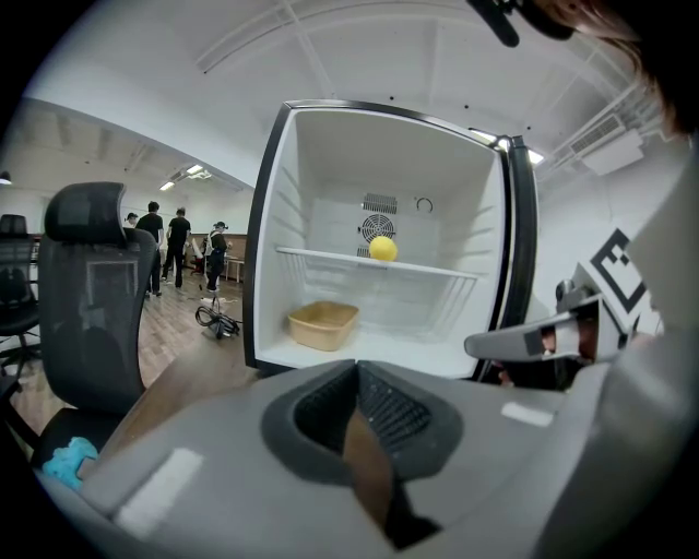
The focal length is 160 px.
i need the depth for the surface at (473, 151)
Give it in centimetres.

21.9 centimetres.

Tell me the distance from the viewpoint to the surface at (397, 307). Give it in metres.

0.439 metres.

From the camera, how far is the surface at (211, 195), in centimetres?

315.4 centimetres.

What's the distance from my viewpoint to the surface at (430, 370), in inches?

10.0 inches.

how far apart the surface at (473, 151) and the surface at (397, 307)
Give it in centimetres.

39.9 centimetres.

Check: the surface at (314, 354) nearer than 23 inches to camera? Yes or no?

Yes.

